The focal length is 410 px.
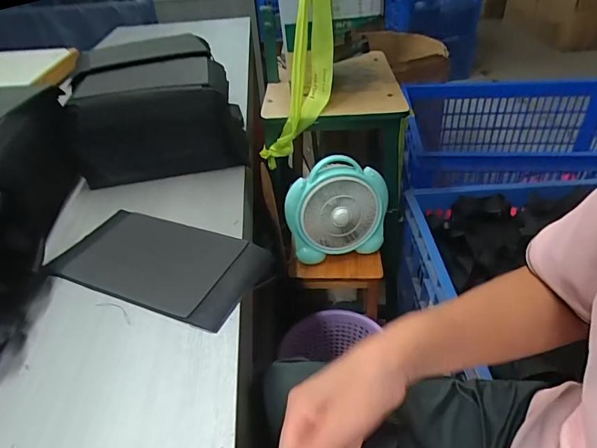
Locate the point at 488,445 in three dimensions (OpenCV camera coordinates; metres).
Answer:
(0.195, 0.227, 0.425)

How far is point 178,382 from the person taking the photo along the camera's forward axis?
444 millimetres

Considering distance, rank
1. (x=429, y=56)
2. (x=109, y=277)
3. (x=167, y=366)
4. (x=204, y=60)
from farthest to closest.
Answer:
(x=429, y=56)
(x=204, y=60)
(x=109, y=277)
(x=167, y=366)

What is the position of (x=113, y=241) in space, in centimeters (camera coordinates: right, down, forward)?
(-27.9, 2.7, 62.6)

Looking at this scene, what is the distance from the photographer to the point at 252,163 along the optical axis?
2.687ft

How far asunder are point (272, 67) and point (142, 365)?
3.015ft

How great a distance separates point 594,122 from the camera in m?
1.640

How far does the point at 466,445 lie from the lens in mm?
428

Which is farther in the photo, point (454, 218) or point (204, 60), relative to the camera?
point (454, 218)

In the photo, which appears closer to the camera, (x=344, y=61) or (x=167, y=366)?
(x=167, y=366)

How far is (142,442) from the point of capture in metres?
0.395

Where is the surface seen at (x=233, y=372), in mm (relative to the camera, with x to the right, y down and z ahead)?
(-70, 159, 444)

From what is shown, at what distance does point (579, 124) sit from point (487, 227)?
1044 mm

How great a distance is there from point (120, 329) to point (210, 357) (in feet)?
0.413

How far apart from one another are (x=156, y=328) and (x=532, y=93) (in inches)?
67.14

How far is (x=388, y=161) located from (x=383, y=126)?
352mm

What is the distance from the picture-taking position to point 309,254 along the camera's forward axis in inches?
38.54

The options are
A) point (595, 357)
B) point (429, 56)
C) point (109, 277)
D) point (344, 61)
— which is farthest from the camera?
point (429, 56)

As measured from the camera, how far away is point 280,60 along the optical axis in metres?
1.210

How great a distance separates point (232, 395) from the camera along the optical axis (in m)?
0.423

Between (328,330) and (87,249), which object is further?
(328,330)

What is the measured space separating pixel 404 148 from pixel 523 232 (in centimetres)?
66.8

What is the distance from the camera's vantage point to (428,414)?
45.3 cm
